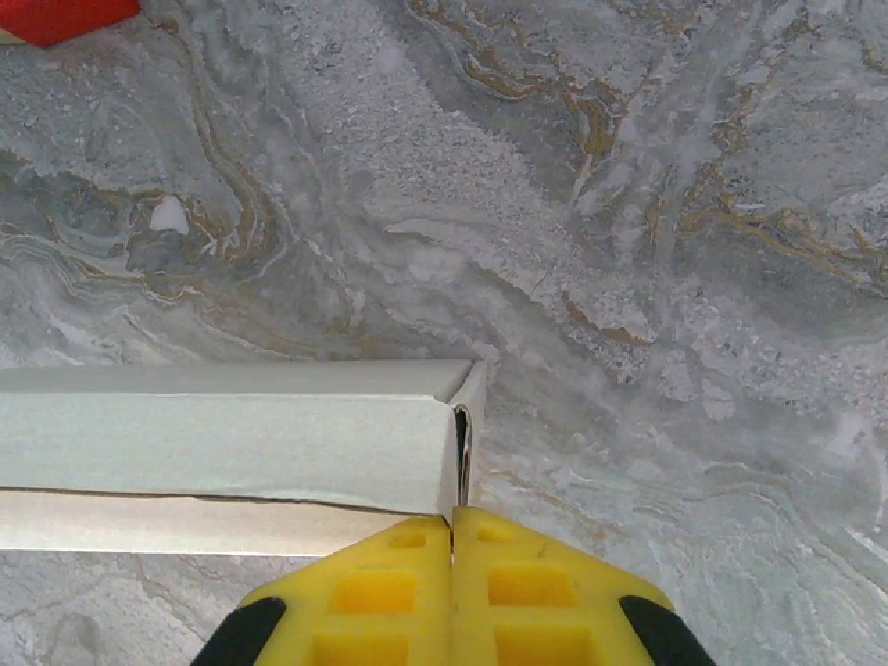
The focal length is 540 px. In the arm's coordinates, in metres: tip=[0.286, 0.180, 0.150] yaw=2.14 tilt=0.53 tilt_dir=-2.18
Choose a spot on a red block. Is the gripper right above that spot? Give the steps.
Red block: at (47, 28)
Spot straight below the gripper: (521, 431)
Error right in the image ≈ -0.219 m
Error up in the image ≈ 0.194 m
Image right, in the arm's axes = (cos(yaw), sin(yaw)) = (cos(2.14), sin(2.14)) = (-0.539, 0.842)
Image up, in the arm's axes = (-sin(yaw), cos(yaw)) = (-0.842, -0.539)
Move = error right × image right + error up × image up = -0.219 × (-0.539, 0.842) + 0.194 × (-0.842, -0.539) = (-0.045, -0.289) m
Target = tip + move = (0.286, 0.180) + (-0.045, -0.289) = (0.241, -0.109) m
Distance to move = √((-0.045)² + (-0.289)²) = 0.292 m
Lined up (within 0.02 m)? 0.292 ≥ 0.02, so no
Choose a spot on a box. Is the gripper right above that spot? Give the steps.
Box: at (229, 458)
Spot straight below the gripper: (521, 431)
Error right in the image ≈ -0.045 m
Error up in the image ≈ 0.012 m, ignoring height (the point only appears below the landing spot because of the viewpoint)
Image right, in the arm's axes = (cos(yaw), sin(yaw)) = (cos(2.14), sin(2.14)) = (-0.539, 0.842)
Image up, in the arm's axes = (-sin(yaw), cos(yaw)) = (-0.842, -0.539)
Move = error right × image right + error up × image up = -0.045 × (-0.539, 0.842) + 0.012 × (-0.842, -0.539) = (0.014, -0.044) m
Target = tip + move = (0.286, 0.180) + (0.014, -0.044) = (0.300, 0.136) m
Distance to move = √(0.014² + (-0.044)²) = 0.046 m
Lined up (within 0.02 m)? 0.046 ≥ 0.02, so no
